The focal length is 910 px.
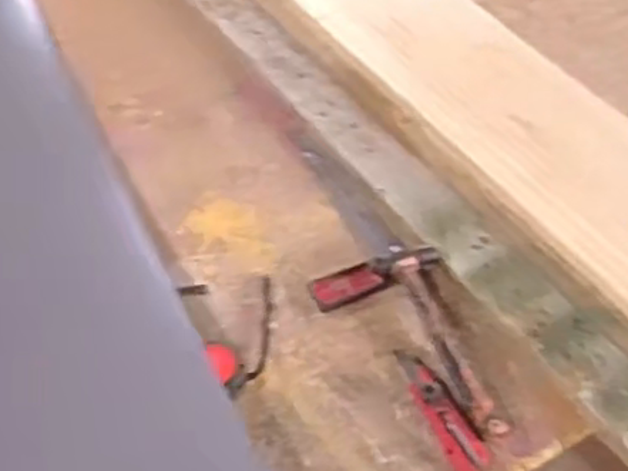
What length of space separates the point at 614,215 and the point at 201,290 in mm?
489

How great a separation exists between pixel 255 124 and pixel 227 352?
0.38 m

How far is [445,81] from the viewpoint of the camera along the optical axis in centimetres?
127.7

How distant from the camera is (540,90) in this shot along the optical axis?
1.22m

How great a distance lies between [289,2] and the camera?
4.566 ft

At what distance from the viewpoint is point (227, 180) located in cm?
115.0

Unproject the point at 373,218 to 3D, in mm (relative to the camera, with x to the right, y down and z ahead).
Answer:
(71, -20, 1075)

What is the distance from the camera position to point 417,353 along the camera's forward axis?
920 millimetres

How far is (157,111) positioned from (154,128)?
0.114ft

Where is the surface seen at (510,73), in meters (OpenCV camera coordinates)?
(0.275, -0.227, 1.260)

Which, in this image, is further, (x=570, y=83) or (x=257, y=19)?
(x=257, y=19)

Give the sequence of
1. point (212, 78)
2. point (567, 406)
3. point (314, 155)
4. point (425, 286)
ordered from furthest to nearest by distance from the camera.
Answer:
point (212, 78), point (314, 155), point (425, 286), point (567, 406)

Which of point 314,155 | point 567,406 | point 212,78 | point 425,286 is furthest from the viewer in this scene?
point 212,78

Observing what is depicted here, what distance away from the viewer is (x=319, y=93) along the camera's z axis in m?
1.23

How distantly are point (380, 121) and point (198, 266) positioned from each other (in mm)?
319

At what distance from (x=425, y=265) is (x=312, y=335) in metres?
0.16

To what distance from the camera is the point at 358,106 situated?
121.6 centimetres

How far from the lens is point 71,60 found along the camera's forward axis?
134.8 centimetres

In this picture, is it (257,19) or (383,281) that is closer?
(383,281)

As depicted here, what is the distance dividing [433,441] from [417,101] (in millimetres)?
541

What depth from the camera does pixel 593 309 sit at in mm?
923

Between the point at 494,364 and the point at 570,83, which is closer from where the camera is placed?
the point at 494,364

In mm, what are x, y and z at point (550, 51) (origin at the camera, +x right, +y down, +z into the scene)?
(352, -273, 1340)
